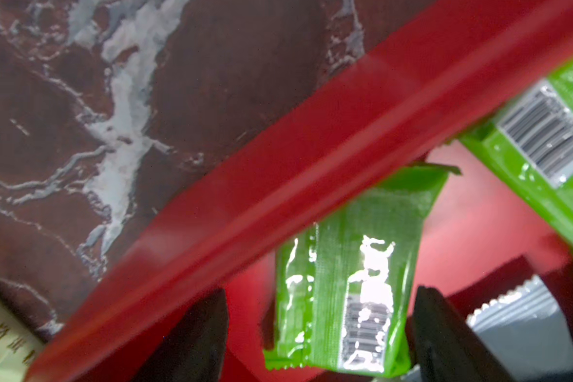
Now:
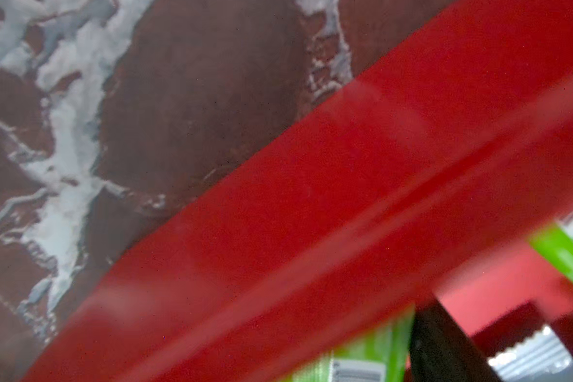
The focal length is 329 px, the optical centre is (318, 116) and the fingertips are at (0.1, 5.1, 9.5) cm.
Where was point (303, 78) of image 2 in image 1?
[323, 52]
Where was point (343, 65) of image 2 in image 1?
[357, 41]
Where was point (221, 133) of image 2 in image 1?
[253, 100]
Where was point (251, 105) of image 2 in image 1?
[278, 75]
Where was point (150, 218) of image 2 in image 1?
[190, 173]
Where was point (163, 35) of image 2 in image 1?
[207, 15]
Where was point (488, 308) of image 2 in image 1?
[483, 260]
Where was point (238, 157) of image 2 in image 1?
[265, 121]
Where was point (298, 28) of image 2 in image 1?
[319, 10]
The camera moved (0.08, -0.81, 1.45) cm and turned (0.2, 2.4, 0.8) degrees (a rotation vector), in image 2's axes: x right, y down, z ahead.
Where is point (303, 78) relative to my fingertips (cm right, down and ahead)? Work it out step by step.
Same point in image 1: (323, 52)
Lens distortion: small, but non-square pixels can throw off triangulation
Depth by eye ≈ 8.2 cm
Right of the camera = (x - centre x) · depth / focal length = (303 - 318) · 8.2 / 329 = -0.4 cm
Down from the camera = (y - centre y) · depth / focal length = (78 - 116) · 8.2 / 329 = -0.9 cm
Offset = (right, down, depth) - fingertips = (-0.4, -0.9, 8.2) - (0.1, 5.1, 9.5) = (-0.5, -6.0, -1.3) cm
Between the fingers? no
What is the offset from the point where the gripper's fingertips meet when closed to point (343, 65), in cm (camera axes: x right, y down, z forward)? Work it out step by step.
Same point in image 1: (357, 41)
Lens distortion: small, but non-square pixels can throw off triangulation
Depth by eye ≈ 8.0 cm
Right of the camera = (x - centre x) · depth / focal length = (343 - 318) · 8.0 / 329 = 0.6 cm
Down from the camera = (y - centre y) · depth / focal length = (65 - 116) · 8.0 / 329 = -1.2 cm
Offset = (right, down, depth) - fingertips = (0.6, -1.2, 8.0) - (0.1, 5.1, 9.5) = (0.5, -6.3, -1.5) cm
Between the fingers? no
